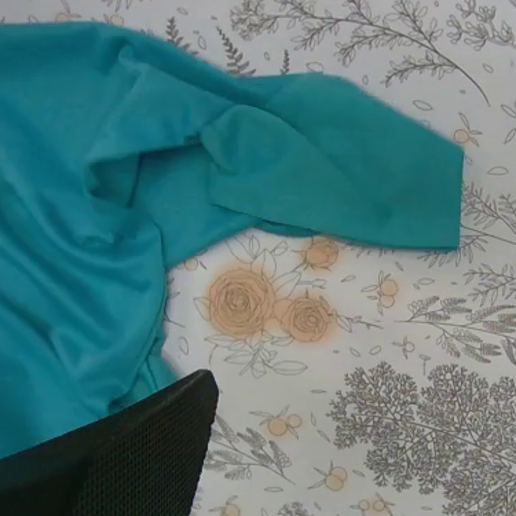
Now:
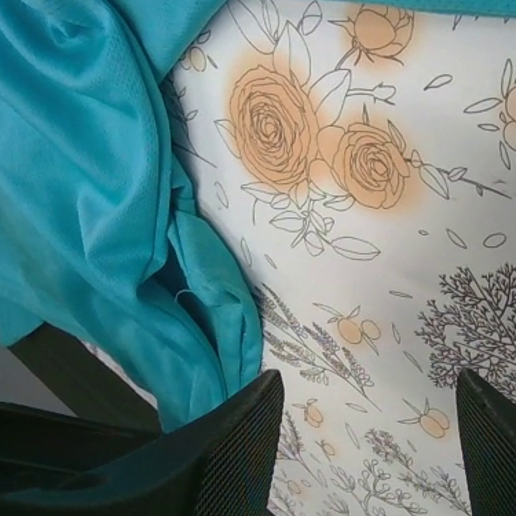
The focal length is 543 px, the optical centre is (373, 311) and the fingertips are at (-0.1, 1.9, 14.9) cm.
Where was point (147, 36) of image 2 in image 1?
[171, 246]
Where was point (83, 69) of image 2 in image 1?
[120, 258]
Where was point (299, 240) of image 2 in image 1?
[246, 368]
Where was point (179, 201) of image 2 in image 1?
[153, 348]
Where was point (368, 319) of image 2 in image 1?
[293, 414]
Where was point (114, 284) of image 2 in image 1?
[93, 402]
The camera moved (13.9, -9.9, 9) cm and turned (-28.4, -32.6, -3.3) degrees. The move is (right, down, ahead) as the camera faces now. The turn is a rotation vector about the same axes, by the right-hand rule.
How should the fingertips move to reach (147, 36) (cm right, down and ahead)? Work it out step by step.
Match in image 1: (171, 246)
Lens distortion: small
Without the rotation = (171, 246) rotated by (28.4, 32.6, 3.3) degrees = (503, -74)
Disparity in x = 503 - 147 = 356 px
Pixels from centre = 503 - 373 = 130 px
Depth = (focal length * move right - pixels from centre * move ahead) / disparity = (543 * 13.9 - 130 * 9) / 356 = (7547.7 - 1170) / 356 = 6377.7 / 356 = 17.9 cm
Right of the camera = (x - centre x) * depth / focal length = (147 - 373) * 17.9 / 543 = -7.5 cm
Down from the camera = (y - centre y) * depth / focal length = (36 - 311) * 17.9 / 543 = -9.1 cm
From the fingertips = (right, down, depth) - fingertips = (-7.5, -9.1, 17.9) - (-0.1, 1.9, 14.9) = (-7.4, -11.0, 3.0) cm
Would closing now pinch that exact spot? no
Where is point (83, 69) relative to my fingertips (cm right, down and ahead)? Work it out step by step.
Match in image 1: (120, 258)
Lens distortion: small
Without the rotation = (120, 258) rotated by (28.4, 32.6, 3.3) degrees = (449, -48)
Disparity in x = 449 - 83 = 366 px
Pixels from centre = 449 - 373 = 76 px
Depth = (focal length * move right - pixels from centre * move ahead) / disparity = (543 * 13.9 - 76 * 9) / 366 = (7547.7 - 684) / 366 = 6863.7 / 366 = 18.8 cm
Right of the camera ~ -10.2 cm
Down from the camera ~ -8.5 cm
From the fingertips = (right, down, depth) - fingertips = (-10.2, -8.5, 18.8) - (-0.1, 1.9, 14.9) = (-10.1, -10.4, 3.9) cm
Would closing now pinch that exact spot? no
